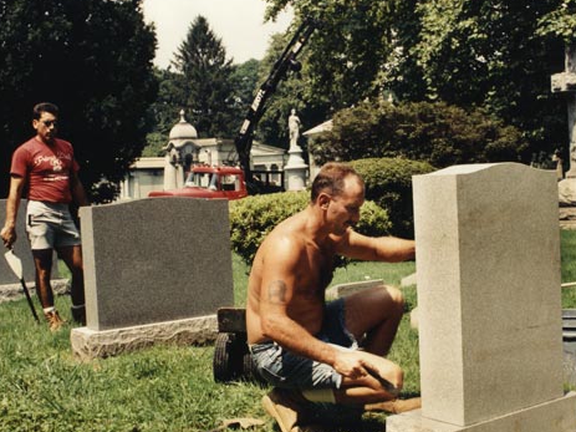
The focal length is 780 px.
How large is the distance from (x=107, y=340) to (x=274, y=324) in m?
2.97

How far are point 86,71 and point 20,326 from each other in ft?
65.3

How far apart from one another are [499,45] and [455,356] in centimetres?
2321

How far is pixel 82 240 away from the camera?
22.9 ft

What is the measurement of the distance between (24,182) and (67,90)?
1923 centimetres

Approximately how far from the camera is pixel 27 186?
8099 millimetres

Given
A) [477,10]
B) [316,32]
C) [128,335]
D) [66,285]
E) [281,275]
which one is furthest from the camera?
[316,32]

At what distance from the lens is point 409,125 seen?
21.1m

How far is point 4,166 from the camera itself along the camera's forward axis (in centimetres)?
2450

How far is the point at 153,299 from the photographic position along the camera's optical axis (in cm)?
708

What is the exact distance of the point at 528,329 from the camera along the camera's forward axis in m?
4.00

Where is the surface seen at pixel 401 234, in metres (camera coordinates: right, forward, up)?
(2.63, 18.16, -0.43)

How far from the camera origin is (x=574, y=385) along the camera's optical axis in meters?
5.35

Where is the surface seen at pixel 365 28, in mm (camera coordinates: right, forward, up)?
(2823, 28621, 6874)

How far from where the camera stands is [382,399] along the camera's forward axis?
4195 millimetres

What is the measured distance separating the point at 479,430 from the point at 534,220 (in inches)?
43.5

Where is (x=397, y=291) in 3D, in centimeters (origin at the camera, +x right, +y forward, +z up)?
(66, 475, -46)

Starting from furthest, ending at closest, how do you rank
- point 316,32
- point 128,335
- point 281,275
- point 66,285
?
point 316,32 > point 66,285 > point 128,335 > point 281,275

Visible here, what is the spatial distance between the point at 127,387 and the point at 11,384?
798mm

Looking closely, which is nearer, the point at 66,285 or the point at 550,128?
the point at 66,285

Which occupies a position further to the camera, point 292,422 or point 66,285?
point 66,285

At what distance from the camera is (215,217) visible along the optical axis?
7.40m
